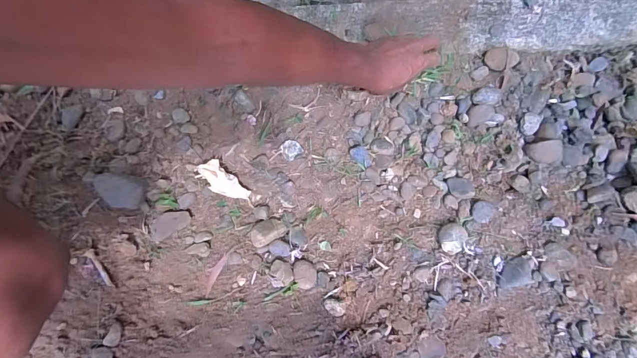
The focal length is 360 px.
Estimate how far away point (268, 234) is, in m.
0.495
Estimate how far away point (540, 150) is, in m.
0.556
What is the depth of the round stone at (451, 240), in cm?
52.5
